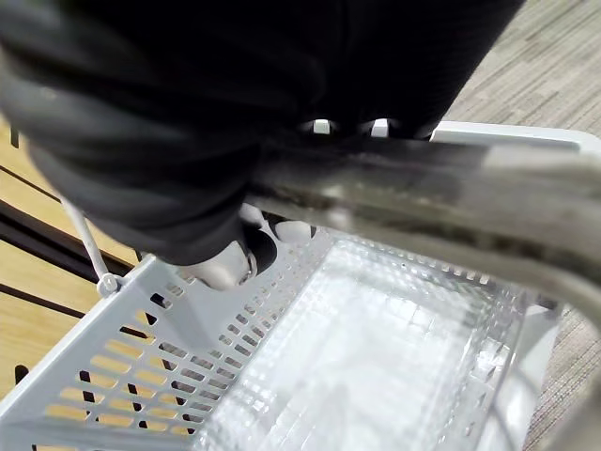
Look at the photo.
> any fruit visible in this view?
No, there's no fruit in view.
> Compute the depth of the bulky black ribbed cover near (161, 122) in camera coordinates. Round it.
2 inches.
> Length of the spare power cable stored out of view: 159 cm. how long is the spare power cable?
The spare power cable is 159 cm long.
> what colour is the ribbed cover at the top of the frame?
The ribbed cover is black.
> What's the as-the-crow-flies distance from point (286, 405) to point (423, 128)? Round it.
12 inches.
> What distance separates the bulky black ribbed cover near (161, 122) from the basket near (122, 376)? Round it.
10 inches.
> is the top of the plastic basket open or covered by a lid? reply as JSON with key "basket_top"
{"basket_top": "open"}
